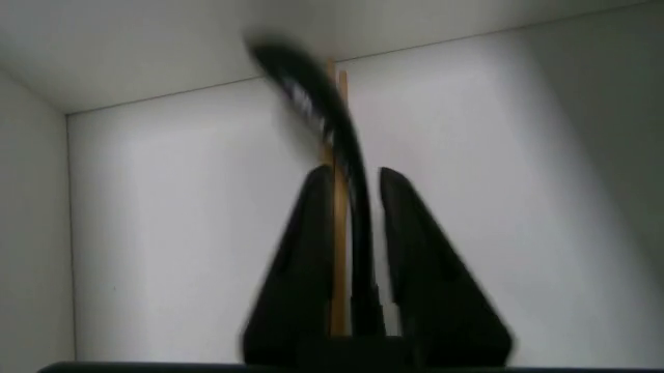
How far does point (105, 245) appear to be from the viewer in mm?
167

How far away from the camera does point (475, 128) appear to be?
19.7 centimetres

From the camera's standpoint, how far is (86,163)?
18.0cm

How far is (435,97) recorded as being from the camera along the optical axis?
0.202 metres

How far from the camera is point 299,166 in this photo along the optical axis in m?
0.183

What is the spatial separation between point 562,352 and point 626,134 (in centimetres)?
13.0

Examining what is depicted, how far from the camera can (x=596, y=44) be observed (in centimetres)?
20.8

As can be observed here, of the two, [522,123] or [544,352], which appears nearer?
[544,352]

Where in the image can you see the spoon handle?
(354, 181)

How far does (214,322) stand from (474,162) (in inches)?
6.24

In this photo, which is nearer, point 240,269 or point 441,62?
point 240,269

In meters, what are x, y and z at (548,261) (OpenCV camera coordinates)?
(0.113, 0.040, 0.173)

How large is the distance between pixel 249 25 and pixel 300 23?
0.024 meters

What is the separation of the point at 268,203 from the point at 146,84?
0.088m

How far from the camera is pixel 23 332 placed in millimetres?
127

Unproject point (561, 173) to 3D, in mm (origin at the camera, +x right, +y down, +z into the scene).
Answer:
(131, -6, 189)

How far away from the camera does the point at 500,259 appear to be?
0.172 m
